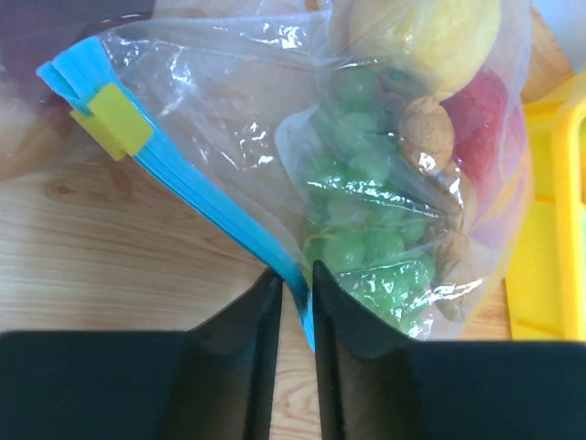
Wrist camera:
The spot at pixel (391, 115) lies at roughly 15.0 centimeters from the camera.
The spot at pixel (397, 95) has a depth from the camera of 14.7 centimeters.
Looking through the camera, the spot at pixel (247, 336) is about 7.5 centimeters away.
From the lens, the spot at pixel (41, 22) is about 10.6 centimeters away.
The distance from the camera to the spot at pixel (63, 250) is 12.0 centimeters.
The camera sees the spot at pixel (83, 52) at a depth of 8.1 centimeters.
